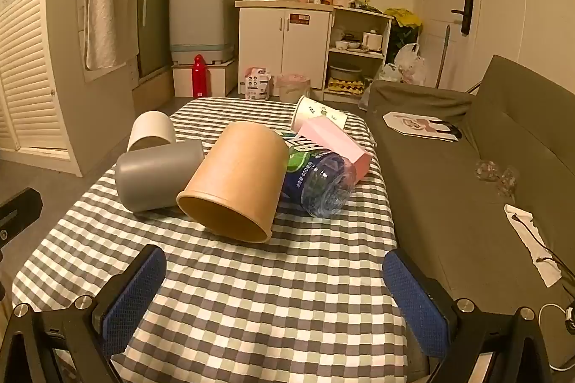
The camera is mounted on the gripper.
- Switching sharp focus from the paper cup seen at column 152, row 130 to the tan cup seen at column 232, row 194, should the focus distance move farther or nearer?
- nearer
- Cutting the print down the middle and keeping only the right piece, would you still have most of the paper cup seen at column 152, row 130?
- no
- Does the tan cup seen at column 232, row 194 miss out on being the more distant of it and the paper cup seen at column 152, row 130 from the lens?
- yes
